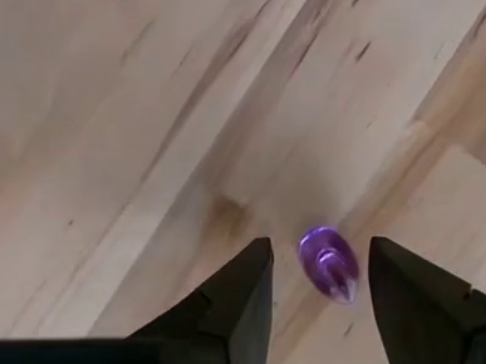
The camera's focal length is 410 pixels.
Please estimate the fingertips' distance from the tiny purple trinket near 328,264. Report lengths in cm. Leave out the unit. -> 1.1
